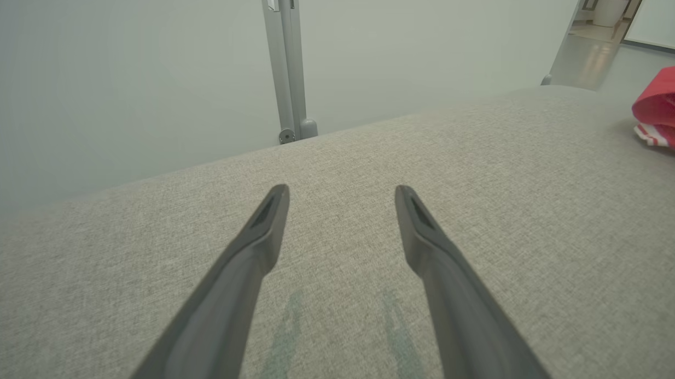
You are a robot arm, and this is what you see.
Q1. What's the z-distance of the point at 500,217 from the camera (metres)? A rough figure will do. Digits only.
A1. 0.18

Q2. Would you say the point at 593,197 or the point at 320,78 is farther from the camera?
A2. point at 320,78

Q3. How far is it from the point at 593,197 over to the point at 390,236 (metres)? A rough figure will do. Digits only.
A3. 0.17

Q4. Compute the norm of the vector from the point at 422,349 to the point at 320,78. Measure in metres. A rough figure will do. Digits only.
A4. 0.57

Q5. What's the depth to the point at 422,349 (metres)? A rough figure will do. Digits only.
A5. 0.12

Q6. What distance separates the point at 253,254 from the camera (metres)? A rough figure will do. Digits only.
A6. 0.08

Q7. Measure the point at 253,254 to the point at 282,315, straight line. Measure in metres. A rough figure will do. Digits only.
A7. 0.07

